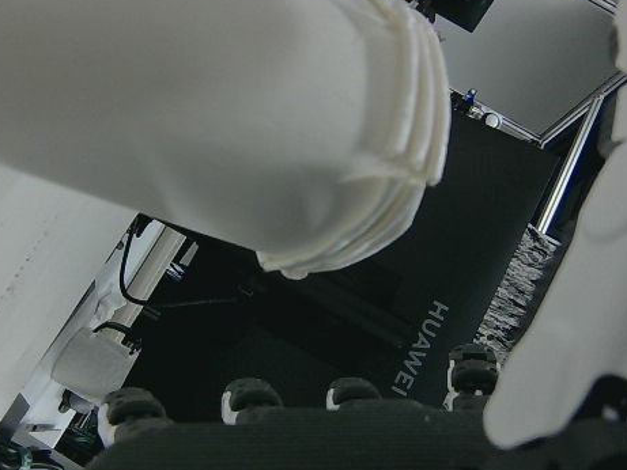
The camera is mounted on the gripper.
How far apart, point to point, are the point at (505, 197) and the point at (401, 332)?
A) 0.044 m
B) 0.207 m
C) 0.096 m
B
From where this photo was taken, how far away is the point at (420, 165)?
A) 0.183 m
B) 0.296 m
A
The point at (305, 209) closer than the point at (214, 276)?
A) Yes
B) No
A
Is the point at (401, 332) nearer the camera than the point at (597, 181) is?
A) Yes
B) No
B
